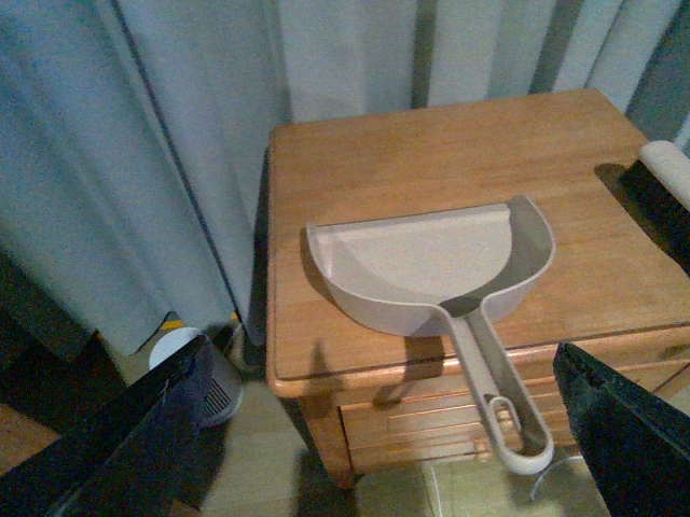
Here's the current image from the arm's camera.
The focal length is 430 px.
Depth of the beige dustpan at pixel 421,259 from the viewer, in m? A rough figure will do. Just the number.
0.44
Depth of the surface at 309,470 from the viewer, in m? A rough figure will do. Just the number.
0.77
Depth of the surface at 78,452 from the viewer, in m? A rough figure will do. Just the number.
0.06
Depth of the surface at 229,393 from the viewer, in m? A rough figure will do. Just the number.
0.82
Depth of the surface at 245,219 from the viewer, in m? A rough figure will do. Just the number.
0.70
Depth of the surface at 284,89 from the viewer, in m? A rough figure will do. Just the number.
0.59
